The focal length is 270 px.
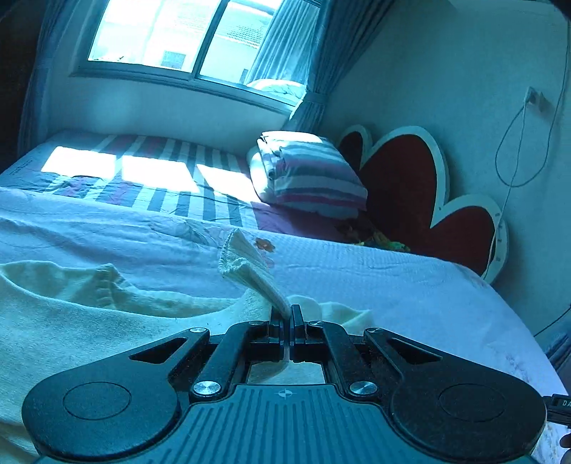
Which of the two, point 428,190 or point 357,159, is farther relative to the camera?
point 357,159

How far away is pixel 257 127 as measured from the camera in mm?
1697

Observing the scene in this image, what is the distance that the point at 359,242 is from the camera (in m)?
1.243

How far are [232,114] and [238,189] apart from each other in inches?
28.26

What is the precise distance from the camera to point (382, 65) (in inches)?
58.42

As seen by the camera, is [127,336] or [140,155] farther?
[140,155]

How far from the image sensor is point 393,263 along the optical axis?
0.470 metres

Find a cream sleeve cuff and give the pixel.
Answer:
[246, 264]

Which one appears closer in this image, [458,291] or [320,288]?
[320,288]

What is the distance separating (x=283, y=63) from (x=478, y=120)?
2.290 meters

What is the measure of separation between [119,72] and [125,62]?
87 mm

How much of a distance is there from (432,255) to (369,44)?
60.15 inches

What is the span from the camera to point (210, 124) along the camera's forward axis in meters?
1.592

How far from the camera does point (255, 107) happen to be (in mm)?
1615

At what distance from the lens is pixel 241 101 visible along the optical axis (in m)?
1.566

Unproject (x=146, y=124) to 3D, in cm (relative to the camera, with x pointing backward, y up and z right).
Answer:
(-144.6, 81.8, -92.0)

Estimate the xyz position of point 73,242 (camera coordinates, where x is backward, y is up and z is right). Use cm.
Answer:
(-22.7, 0.7, -23.7)

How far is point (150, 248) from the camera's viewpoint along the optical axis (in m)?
0.276
